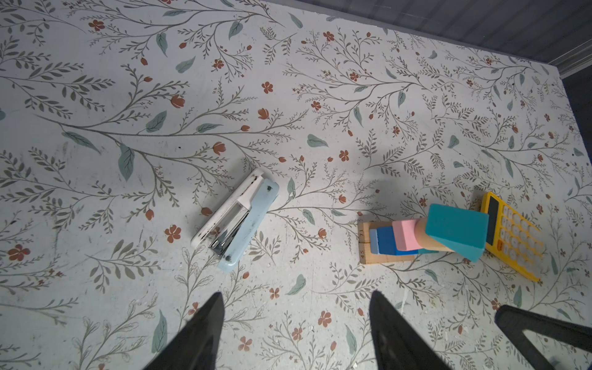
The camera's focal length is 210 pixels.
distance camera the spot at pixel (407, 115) It's about 351 mm away.
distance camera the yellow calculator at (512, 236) It's about 334 mm away.
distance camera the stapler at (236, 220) It's about 221 mm away.
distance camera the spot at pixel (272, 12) It's about 324 mm away.
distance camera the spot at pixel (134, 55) It's about 257 mm away.
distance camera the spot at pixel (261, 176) It's about 240 mm away.
